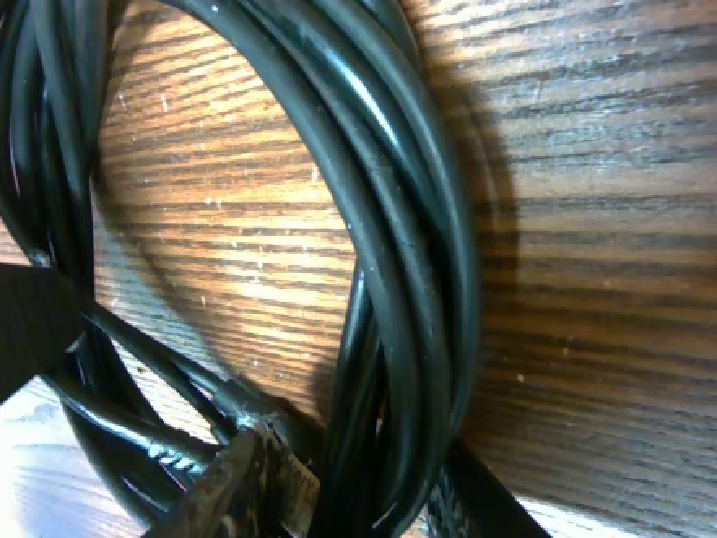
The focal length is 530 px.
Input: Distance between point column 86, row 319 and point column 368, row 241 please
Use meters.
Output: ~0.08 m
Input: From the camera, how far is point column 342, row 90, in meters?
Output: About 0.07 m from the camera.
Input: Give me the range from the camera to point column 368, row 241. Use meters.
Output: Looks like 0.07 m.
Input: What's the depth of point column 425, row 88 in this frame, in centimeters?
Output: About 7 cm.
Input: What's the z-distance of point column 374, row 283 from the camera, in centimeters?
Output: 7 cm or so.
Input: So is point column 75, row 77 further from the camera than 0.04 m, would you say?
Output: Yes
